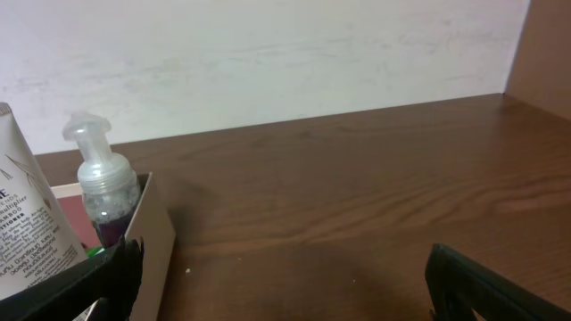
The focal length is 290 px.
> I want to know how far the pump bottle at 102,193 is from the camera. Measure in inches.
About 9.4 in from the camera.
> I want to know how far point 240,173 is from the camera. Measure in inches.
About 18.2 in from the camera.
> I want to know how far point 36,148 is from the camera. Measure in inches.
About 22.9 in from the camera.
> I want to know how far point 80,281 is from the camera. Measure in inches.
About 2.6 in from the camera.
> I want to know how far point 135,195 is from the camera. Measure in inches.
About 10.5 in from the camera.
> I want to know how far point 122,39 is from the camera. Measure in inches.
About 19.4 in from the camera.
